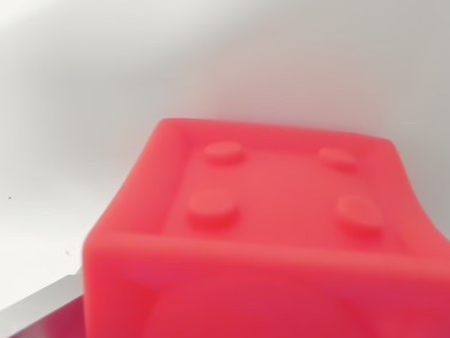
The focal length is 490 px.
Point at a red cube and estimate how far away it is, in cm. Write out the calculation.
Position in the image: (246, 236)
Edge pixels: (89, 234), (440, 234)
Size in the image = 440 - 89 = 351 px
Actual size ≈ 5.3 cm
Distance from the camera = focal length · actual size / size in the image = 490 · 5.3 / 351 = 7.4 cm
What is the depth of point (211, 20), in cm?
11.0
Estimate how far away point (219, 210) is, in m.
0.074
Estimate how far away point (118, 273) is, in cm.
6.8
